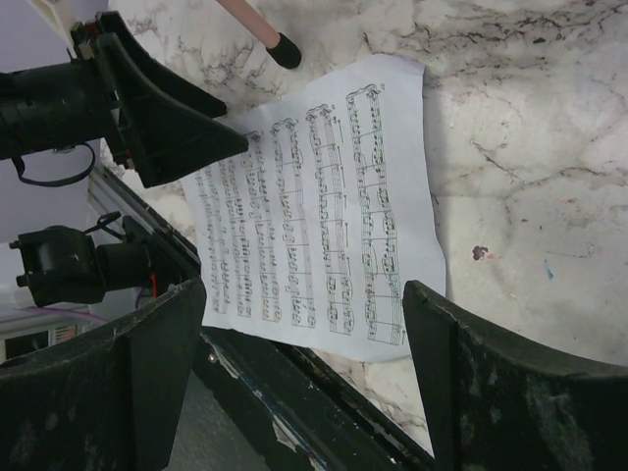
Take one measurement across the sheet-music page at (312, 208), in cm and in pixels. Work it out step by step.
True span ≈ 21.2 cm
Edge pixels: (299, 91), (328, 351)
Apparent span = sqrt((328 - 299)^2 + (351 - 91)^2) = 262 px
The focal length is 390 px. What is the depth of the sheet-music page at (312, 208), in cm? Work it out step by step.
Distance from the camera = focal length * true span / apparent span = 390 * 21.2 / 262 = 31.6 cm
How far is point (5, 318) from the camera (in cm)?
69.8
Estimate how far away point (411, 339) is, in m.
0.136
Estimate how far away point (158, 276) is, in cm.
51.5
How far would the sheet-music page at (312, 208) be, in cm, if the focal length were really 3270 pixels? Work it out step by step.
Distance from the camera = focal length * true span / apparent span = 3270 * 21.2 / 262 = 264.6 cm
